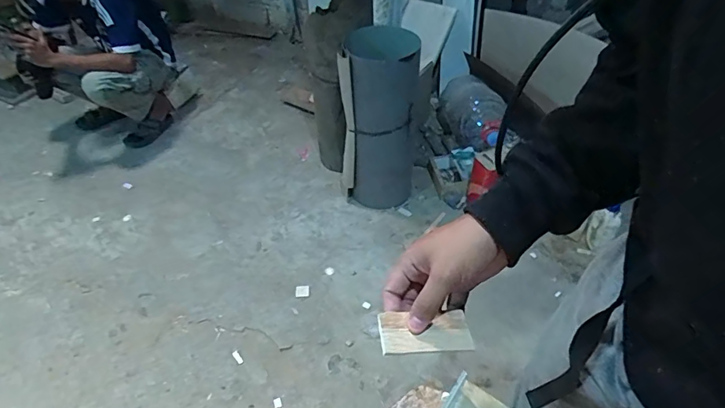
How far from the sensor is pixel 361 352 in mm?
1349

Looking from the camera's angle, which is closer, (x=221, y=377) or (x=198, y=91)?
(x=221, y=377)

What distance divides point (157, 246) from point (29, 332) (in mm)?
479

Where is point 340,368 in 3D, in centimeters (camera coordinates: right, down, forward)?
(-6.4, 48.8, 132.1)

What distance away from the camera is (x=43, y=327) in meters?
1.508

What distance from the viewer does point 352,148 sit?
163.8 cm

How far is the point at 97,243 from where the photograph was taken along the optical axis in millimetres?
1791

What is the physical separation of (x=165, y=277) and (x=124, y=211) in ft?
1.578

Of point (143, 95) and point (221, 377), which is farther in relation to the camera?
point (143, 95)

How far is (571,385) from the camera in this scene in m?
0.583

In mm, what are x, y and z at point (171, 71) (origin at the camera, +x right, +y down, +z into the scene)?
(-1012, -701, 2369)

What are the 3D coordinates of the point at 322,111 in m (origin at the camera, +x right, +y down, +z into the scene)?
(-0.162, -0.370, 1.801)

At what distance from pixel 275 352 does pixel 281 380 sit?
9.7 cm

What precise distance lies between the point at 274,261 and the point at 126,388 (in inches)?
23.04

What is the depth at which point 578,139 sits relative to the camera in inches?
15.01

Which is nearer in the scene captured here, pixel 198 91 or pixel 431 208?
pixel 431 208

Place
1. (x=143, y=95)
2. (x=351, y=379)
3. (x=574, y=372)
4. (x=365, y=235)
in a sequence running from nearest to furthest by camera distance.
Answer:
(x=574, y=372)
(x=351, y=379)
(x=365, y=235)
(x=143, y=95)

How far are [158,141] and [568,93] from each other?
2103mm

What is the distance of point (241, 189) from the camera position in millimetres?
1967

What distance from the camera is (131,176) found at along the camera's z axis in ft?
6.897

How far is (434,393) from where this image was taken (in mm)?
514

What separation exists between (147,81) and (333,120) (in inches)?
38.76

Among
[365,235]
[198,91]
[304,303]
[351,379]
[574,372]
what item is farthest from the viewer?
[198,91]
